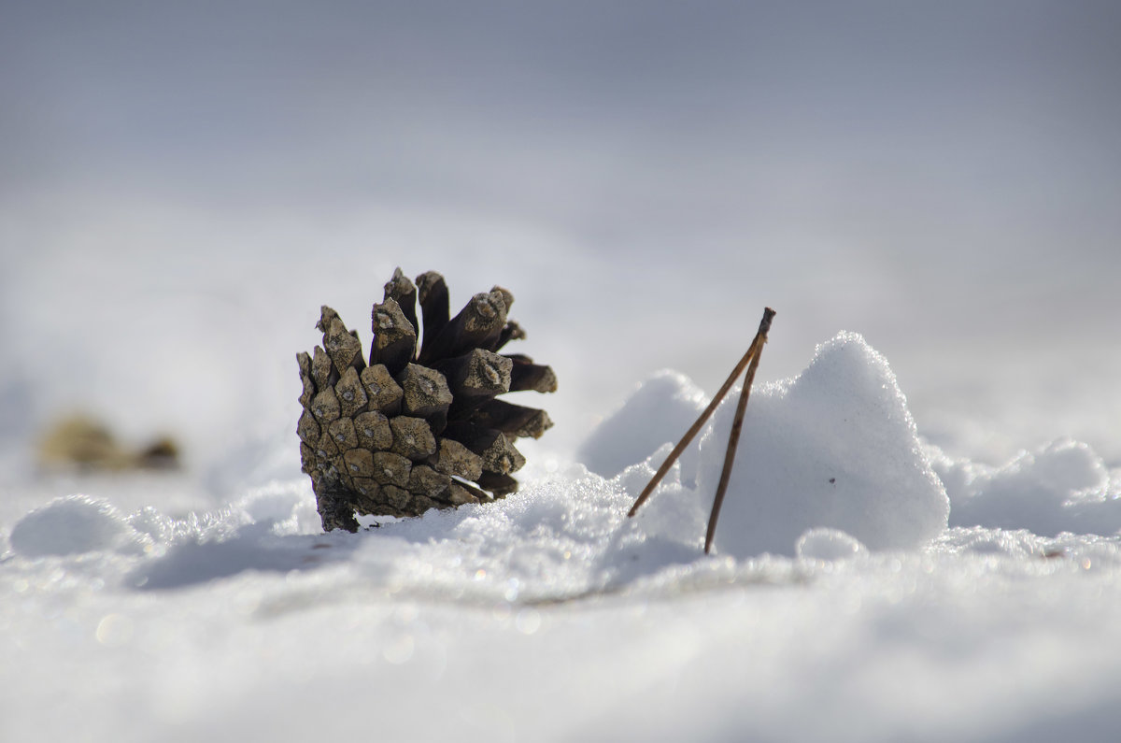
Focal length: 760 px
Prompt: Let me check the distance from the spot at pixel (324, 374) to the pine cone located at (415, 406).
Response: ~0.8 in.

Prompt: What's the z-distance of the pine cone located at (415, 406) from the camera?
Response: ~5.1 in.

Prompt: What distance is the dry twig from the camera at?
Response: ~4.6 in.

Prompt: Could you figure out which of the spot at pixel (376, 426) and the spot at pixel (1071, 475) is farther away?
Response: The spot at pixel (1071, 475).

